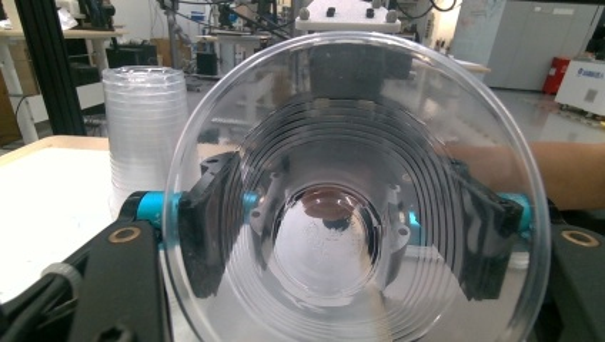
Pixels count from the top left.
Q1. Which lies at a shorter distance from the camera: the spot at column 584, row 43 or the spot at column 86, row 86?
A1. The spot at column 86, row 86

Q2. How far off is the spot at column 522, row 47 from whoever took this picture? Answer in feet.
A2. 14.3 feet

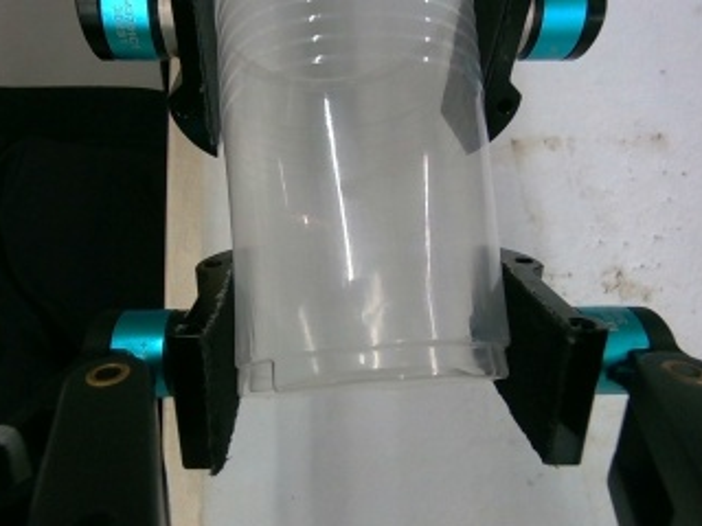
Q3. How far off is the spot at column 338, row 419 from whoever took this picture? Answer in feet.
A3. 0.6 feet

